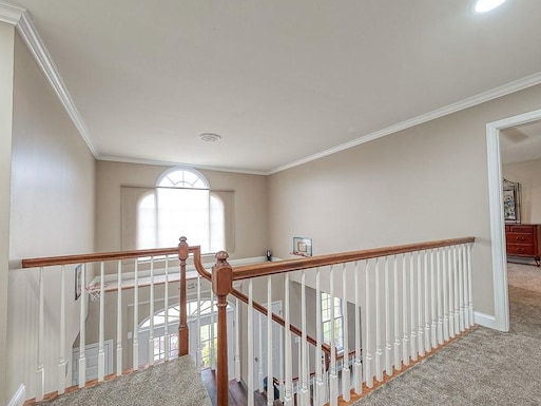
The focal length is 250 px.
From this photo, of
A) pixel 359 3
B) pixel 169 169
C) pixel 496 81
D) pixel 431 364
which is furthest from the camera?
pixel 169 169

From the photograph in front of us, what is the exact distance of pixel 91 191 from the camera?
3.88m

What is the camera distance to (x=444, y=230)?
2853 millimetres

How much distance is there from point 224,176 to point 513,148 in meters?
5.67

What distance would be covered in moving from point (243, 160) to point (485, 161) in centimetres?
359

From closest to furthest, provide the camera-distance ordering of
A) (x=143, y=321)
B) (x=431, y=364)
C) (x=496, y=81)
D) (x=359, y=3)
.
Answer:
(x=359, y=3)
(x=431, y=364)
(x=496, y=81)
(x=143, y=321)

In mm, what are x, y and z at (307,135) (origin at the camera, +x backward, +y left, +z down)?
(-3627, -514, -954)

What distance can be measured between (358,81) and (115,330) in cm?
480

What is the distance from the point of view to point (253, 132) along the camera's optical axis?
3.42 meters

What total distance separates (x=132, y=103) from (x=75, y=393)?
244cm

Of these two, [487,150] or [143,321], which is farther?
[143,321]

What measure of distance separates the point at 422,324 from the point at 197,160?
166 inches

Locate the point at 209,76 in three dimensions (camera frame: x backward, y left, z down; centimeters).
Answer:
(-208, 51, -104)

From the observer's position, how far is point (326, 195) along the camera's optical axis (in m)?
4.45

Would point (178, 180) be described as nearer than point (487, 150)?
No

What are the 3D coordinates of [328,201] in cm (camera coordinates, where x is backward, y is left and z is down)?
(-441, -99, -1)

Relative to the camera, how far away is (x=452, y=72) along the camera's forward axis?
7.08 ft

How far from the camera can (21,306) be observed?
147 centimetres

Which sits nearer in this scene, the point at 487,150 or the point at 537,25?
the point at 537,25

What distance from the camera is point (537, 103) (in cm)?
228

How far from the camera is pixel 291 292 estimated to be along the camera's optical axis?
550 centimetres

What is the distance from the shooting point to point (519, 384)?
5.51 feet

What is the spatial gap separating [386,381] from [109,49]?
2985 millimetres
